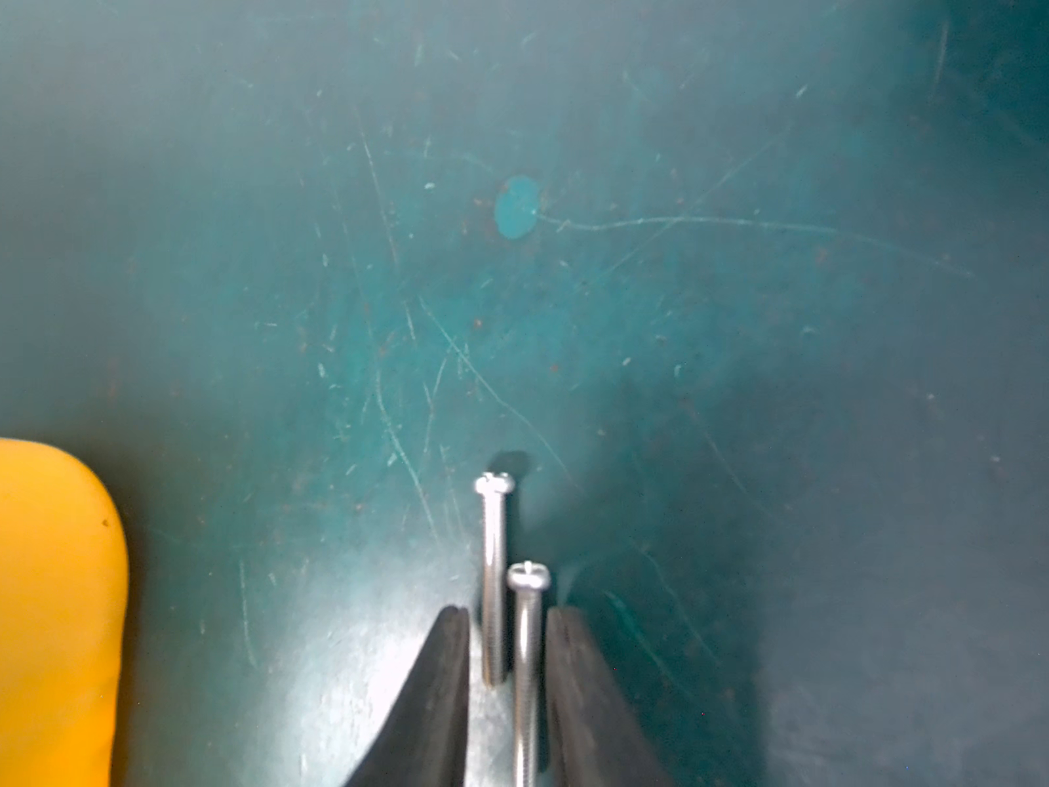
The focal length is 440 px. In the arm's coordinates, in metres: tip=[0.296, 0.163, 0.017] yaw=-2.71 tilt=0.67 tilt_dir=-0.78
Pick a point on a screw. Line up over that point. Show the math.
Screw: pixel (495, 487)
Going straight down, the gripper lands at: (492, 637)
Gap right in the image ≈ 0.001 m
Gap up in the image ≈ 0.030 m
Image right, in the arm's axes = (cos(yaw), sin(yaw)) = (cos(-2.71), sin(-2.71)) = (-0.908, -0.418)
Image up, in the arm's axes = (-sin(yaw), cos(yaw)) = (0.418, -0.908)
Move = gap right · image right + gap up · image up = 0.001 · (-0.908, -0.418) + 0.030 · (0.418, -0.908) = (0.012, -0.028) m
New position = tip + move = (0.296, 0.163) + (0.012, -0.028) = (0.308, 0.135) m
Distance to move = √(0.012² + (-0.028)²) = 0.030 m
Lined up already (within 0.02 m)? 0.030 ≥ 0.02, so no
